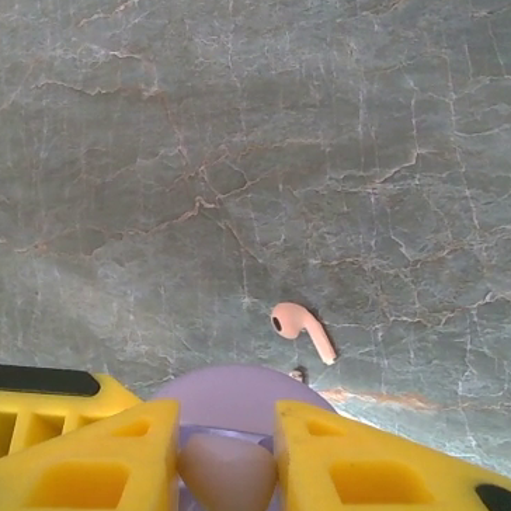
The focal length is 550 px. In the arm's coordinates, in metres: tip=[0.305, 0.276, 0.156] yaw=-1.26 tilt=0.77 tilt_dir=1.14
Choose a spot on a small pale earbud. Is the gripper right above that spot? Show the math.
Small pale earbud: pixel (289, 317)
Where the gripper would land: (231, 425)
Offset right in the picture: about -0.059 m (measured parallel to the ground, though from here the point appears right of the landing spot)
Offset up in the picture: about -0.001 m
Picture right, in the arm's axes = (cos(yaw), sin(yaw)) = (cos(-1.26), sin(-1.26)) = (0.306, -0.952)
Picture up, in the arm's axes = (-sin(yaw), cos(yaw)) = (0.952, 0.306)
Move = offset right * picture right + offset up * picture up = -0.059 * (0.306, -0.952) + (-0.001) * (0.952, 0.306) = (-0.019, 0.056) m
Target = tip + move = (0.305, 0.276) + (-0.019, 0.056) = (0.286, 0.332) m
Distance to move = sqrt((-0.019)^2 + 0.056^2) = 0.059 m
Lined up (within 0.02 m)? 0.059 >= 0.02, so no
